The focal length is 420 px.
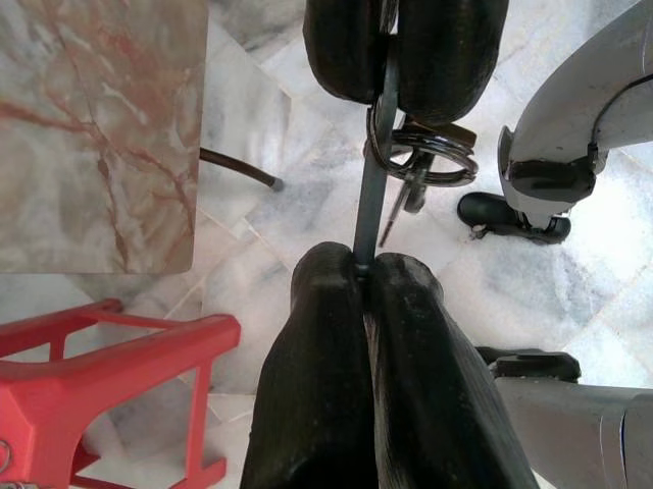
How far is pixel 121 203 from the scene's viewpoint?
19.31 inches

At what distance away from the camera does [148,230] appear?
0.539 meters

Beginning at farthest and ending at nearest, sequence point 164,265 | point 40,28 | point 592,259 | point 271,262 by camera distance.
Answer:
1. point 271,262
2. point 592,259
3. point 164,265
4. point 40,28

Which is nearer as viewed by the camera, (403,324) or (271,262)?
(403,324)

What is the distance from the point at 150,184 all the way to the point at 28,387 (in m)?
0.273

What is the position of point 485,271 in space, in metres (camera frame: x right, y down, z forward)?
(0.283, 0.047, 0.751)

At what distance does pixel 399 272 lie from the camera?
0.084 m

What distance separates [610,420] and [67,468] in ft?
1.797

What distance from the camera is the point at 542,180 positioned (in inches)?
14.89

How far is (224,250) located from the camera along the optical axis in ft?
2.885

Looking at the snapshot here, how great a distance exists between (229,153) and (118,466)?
0.716 m

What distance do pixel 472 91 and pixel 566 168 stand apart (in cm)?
33.6

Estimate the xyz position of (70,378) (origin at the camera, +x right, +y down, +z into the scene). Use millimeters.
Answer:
(-315, 162, 502)

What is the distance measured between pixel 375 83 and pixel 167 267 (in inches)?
22.17

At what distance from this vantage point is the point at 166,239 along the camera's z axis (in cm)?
57.8

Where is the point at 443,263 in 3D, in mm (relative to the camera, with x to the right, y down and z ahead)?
(212, 33, 769)

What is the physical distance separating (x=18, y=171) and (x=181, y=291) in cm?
55.4

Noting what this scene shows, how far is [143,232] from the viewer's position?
0.530 meters

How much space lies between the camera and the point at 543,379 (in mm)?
375

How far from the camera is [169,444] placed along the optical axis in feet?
2.844

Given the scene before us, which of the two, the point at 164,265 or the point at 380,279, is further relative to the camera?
the point at 164,265

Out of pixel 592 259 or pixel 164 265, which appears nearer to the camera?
pixel 164 265

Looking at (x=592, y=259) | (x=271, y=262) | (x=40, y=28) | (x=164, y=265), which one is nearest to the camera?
(x=40, y=28)
